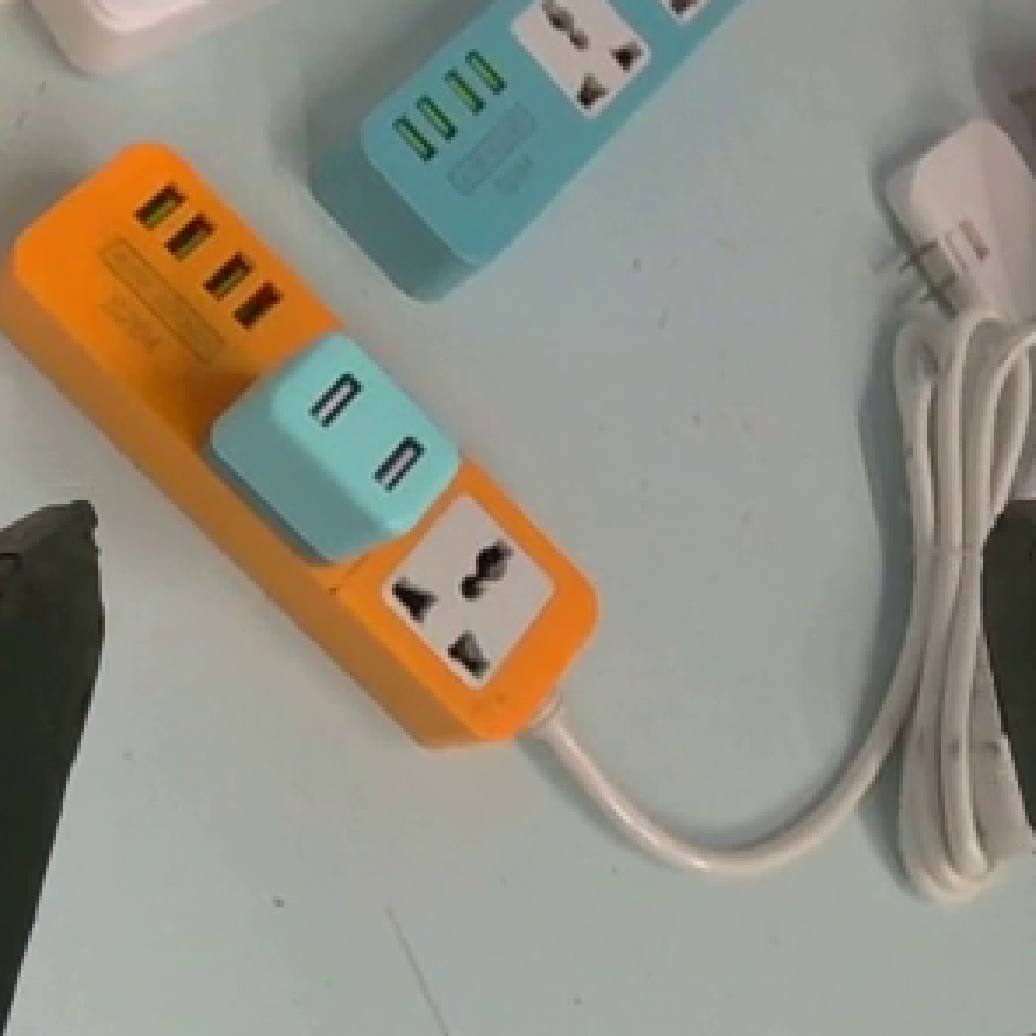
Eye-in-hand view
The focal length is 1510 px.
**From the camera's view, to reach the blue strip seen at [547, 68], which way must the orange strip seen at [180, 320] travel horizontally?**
right

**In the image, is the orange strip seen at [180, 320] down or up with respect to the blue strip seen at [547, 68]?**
down

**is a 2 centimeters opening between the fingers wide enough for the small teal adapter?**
no

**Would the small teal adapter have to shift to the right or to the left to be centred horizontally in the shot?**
right

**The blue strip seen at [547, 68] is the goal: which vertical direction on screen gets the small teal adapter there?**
up

